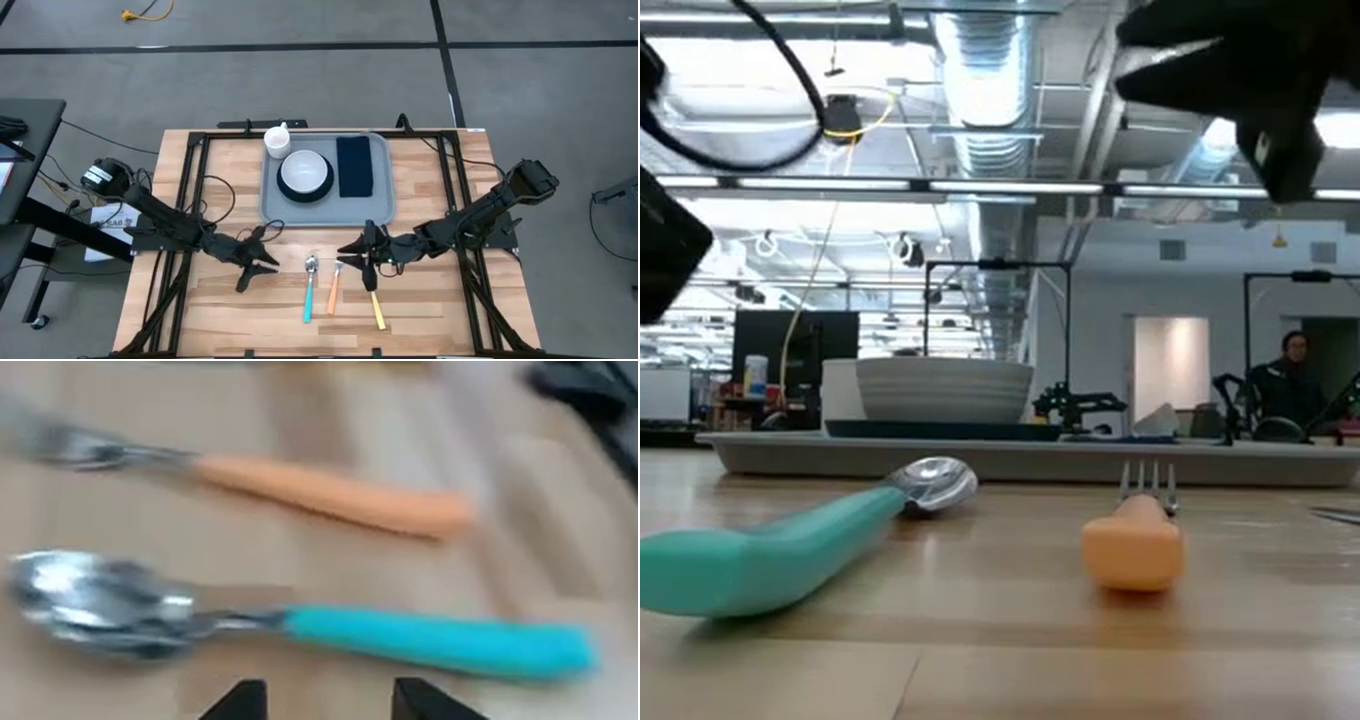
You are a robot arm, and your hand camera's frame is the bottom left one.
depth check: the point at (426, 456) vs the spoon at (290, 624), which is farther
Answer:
the point at (426, 456)
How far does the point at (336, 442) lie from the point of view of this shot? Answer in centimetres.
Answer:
33.6 cm
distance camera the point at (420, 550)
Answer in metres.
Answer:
0.297 m
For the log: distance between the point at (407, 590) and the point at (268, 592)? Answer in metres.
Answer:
0.055 m
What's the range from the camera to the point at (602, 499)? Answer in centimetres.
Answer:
36.4 cm
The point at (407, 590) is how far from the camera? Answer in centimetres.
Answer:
27.6 cm
